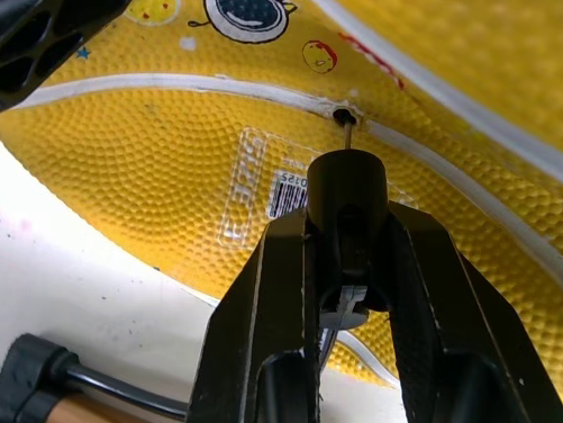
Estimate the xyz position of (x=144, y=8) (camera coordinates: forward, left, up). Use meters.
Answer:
(0.092, 0.029, 0.043)

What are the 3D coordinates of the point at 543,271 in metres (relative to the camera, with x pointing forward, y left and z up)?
(0.089, -0.054, -0.012)

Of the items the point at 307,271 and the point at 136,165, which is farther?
the point at 136,165

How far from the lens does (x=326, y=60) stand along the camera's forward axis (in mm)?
98

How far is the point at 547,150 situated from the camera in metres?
0.053

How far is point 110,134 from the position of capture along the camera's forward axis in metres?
0.116

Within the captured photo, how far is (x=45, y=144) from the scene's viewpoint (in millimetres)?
113

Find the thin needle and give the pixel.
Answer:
(346, 126)

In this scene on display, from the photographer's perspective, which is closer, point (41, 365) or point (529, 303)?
point (529, 303)

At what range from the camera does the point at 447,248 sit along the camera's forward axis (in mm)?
81

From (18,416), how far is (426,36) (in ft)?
0.847

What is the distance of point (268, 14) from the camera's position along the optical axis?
0.092 m

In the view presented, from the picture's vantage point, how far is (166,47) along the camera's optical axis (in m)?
0.101

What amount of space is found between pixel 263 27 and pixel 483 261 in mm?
71

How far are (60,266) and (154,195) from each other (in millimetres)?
153

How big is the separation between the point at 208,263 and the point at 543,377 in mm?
87

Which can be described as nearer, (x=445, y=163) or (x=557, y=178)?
(x=557, y=178)

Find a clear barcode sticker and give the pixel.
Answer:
[269, 189]

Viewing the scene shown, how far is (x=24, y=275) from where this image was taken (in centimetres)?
25.2
